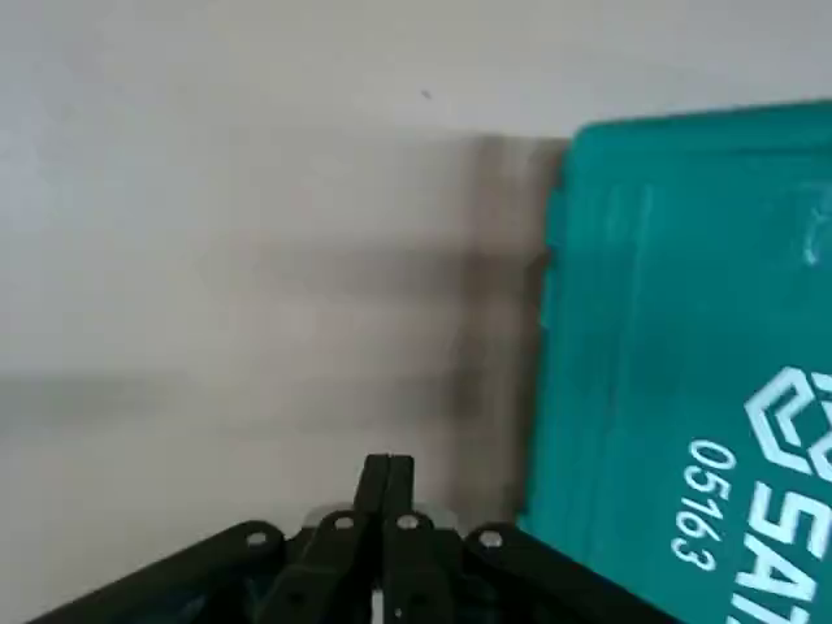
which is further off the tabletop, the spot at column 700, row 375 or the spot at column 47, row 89 The spot at column 700, row 375.
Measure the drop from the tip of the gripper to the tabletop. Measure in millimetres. 149 mm.
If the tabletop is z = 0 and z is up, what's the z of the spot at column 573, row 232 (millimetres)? 69 mm.
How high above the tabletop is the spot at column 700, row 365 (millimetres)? 137 mm.
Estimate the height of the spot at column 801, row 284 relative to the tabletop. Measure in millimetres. 164 mm.
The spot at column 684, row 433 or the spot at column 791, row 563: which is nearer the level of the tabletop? The spot at column 684, row 433.
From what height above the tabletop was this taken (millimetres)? 283 mm.
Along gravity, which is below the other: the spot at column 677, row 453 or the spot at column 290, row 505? The spot at column 290, row 505.
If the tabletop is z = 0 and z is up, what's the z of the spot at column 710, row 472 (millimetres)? 147 mm.
